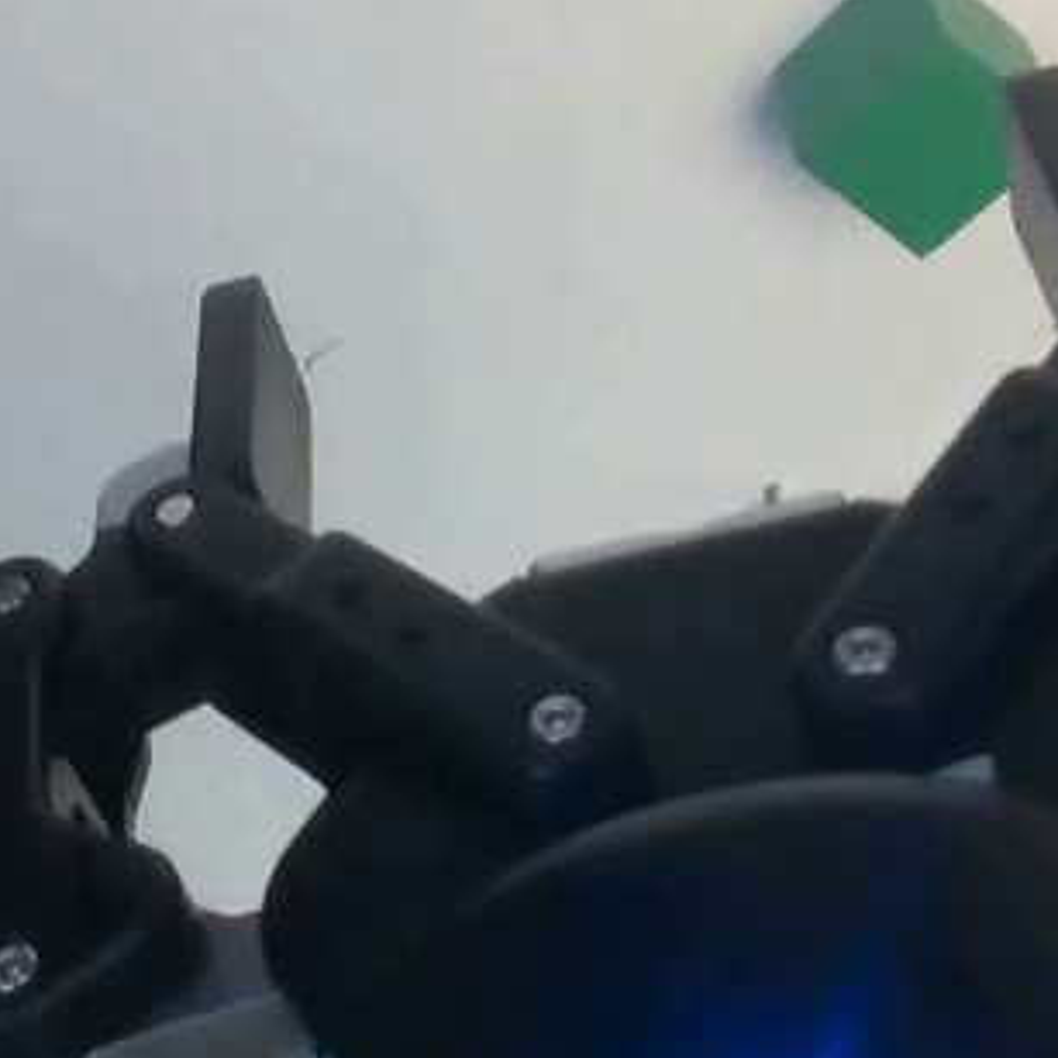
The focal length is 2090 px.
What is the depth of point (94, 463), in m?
0.69
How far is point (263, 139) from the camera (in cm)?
60.7
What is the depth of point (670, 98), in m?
0.59
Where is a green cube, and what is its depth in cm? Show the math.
Location: (908, 91)
Edge pixels: (831, 188), (1001, 18)
Size in pixels = √((1001 − 831)² + (188 − 18)²) = 240 px
Physical size ≈ 6.4 cm
Depth = focal length × physical size / size in pixels = 2090 × 6.4 / 240 = 55.7 cm
